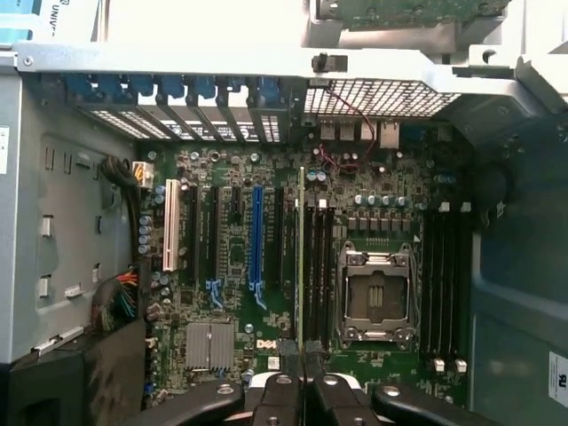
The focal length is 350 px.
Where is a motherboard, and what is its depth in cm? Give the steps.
Pixel: (322, 240)
Opposite edges: (152, 268), (466, 264)
Size in the image = sqrt((466 - 152)^2 + (268 - 264)^2) = 314 px
Actual size ≈ 30.2 cm
Distance from the camera = focal length * actual size / size in the image = 350 * 30.2 / 314 = 33.7 cm
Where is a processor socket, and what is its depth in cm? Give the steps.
Pixel: (374, 306)
Opposite edges: (375, 252), (375, 340)
Size in the image = 340 - 252 = 88 px
Actual size ≈ 8.3 cm
Distance from the camera = focal length * actual size / size in the image = 350 * 8.3 / 88 = 33.0 cm
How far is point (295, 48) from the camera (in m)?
0.190
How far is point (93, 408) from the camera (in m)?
0.233
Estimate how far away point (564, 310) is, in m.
0.223
